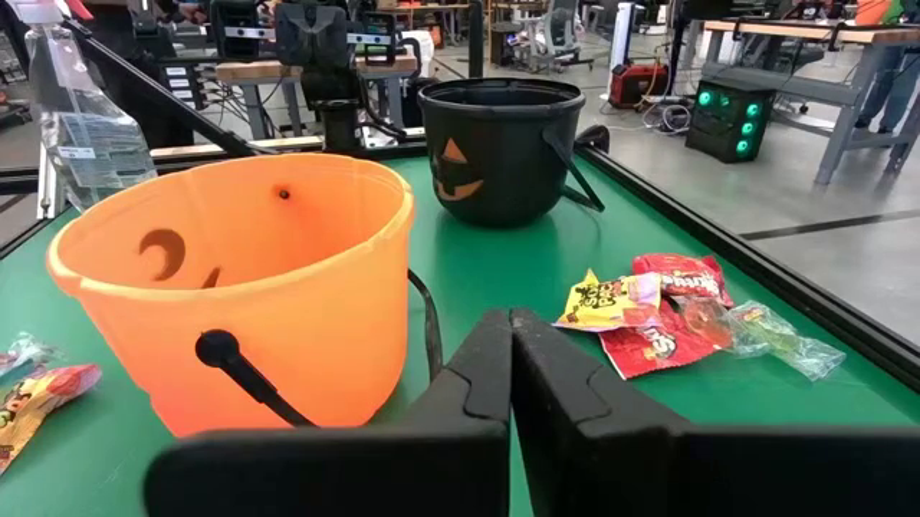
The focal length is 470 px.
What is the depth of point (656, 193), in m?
0.563
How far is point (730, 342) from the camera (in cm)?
33.0
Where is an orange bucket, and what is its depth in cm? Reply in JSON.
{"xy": [250, 246], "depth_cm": 33.8}
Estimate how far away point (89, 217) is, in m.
0.247
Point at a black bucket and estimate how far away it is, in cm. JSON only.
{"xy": [499, 121], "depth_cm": 44.1}
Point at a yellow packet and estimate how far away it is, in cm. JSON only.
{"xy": [608, 306], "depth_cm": 35.1}
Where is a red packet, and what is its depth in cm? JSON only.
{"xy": [692, 275], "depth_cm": 39.7}
